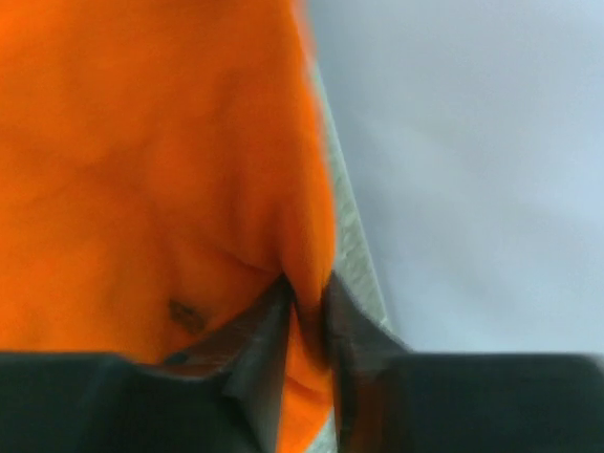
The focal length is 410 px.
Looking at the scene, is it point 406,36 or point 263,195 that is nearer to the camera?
point 263,195

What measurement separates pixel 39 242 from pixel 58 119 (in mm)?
37

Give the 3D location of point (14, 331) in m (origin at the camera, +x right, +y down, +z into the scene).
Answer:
(-0.083, 0.031, 0.122)

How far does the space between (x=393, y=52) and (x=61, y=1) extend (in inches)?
4.91

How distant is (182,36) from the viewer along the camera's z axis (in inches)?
5.32

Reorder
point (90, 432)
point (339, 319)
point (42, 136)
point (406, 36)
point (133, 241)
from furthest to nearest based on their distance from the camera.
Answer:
point (406, 36) > point (133, 241) > point (42, 136) > point (339, 319) > point (90, 432)

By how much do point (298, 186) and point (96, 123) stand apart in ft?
0.211

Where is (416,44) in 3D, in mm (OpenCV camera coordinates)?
(49, -77, 172)

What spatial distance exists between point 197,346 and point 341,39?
0.157 metres

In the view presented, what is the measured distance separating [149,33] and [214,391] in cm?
12.1

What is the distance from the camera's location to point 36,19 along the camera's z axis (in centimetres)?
11.1

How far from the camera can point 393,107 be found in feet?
0.643

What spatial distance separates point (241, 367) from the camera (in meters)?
0.070

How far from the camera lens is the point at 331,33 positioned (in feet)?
0.620

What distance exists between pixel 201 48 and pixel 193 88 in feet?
0.043

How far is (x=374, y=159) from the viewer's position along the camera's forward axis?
0.725 ft

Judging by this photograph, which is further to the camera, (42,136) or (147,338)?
(147,338)

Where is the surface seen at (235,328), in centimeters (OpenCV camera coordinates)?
(-1.5, 2.3, 9.4)

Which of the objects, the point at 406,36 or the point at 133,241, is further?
the point at 406,36

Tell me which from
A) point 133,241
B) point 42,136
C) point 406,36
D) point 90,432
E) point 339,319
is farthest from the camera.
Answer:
point 406,36

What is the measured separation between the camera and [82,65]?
12.2 centimetres

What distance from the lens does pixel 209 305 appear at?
0.149 meters

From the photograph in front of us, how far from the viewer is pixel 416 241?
0.240 m
